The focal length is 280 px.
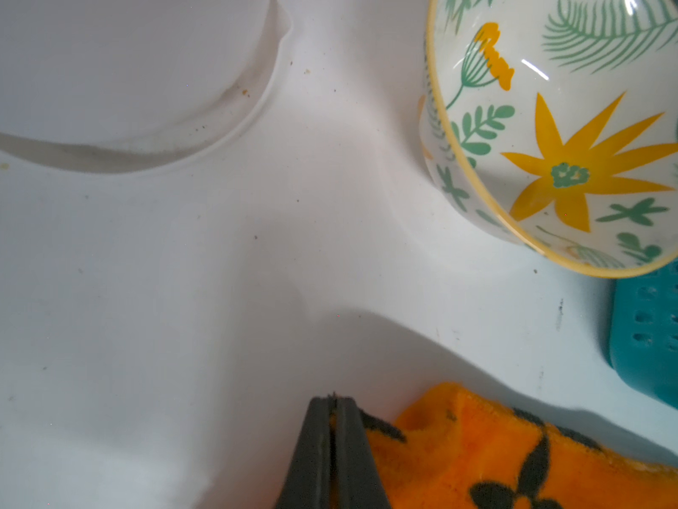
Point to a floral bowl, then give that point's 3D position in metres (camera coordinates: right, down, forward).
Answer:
[575, 146], at (0.109, -0.047, 0.131)

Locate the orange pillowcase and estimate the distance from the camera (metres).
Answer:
[486, 457], 0.116 metres

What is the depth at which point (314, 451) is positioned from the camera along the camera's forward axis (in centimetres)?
7.0

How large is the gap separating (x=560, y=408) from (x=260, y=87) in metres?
0.194

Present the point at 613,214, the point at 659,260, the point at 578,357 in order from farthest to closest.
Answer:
1. the point at 578,357
2. the point at 613,214
3. the point at 659,260

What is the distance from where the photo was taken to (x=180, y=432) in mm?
101

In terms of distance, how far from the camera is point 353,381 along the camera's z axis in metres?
0.117

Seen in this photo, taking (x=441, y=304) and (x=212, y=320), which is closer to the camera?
(x=212, y=320)

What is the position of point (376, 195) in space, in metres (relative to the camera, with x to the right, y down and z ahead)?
(0.017, -0.025, 0.127)

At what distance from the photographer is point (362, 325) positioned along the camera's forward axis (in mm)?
120

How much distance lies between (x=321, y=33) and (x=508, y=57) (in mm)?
86

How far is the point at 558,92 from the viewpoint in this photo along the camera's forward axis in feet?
0.428

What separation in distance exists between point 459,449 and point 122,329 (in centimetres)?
13.2

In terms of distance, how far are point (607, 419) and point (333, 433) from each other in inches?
6.07

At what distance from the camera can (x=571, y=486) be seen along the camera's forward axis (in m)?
0.123

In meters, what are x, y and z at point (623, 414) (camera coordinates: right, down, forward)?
(0.145, 0.076, 0.146)

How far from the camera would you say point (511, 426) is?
0.388 ft

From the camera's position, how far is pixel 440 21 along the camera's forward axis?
0.298ft

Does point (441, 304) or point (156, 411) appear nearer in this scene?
point (156, 411)
